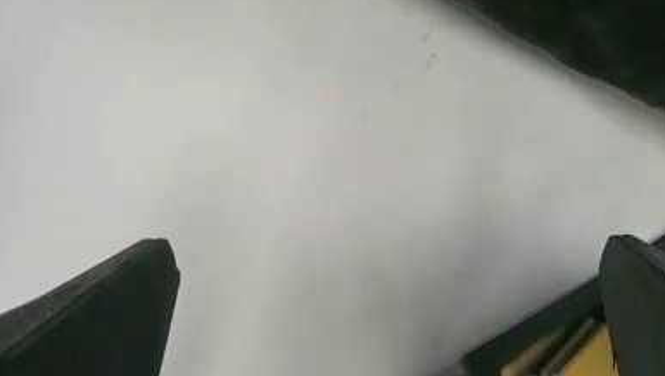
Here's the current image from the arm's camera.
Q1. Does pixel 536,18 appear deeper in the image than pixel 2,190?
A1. Yes

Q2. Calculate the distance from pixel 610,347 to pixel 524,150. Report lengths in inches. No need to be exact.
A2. 4 inches

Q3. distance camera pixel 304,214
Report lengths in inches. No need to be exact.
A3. 13 inches

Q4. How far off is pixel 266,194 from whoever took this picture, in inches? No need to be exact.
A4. 13 inches

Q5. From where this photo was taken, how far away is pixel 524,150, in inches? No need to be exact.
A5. 15 inches

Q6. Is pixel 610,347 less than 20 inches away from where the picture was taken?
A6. Yes

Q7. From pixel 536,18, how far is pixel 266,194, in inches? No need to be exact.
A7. 6 inches

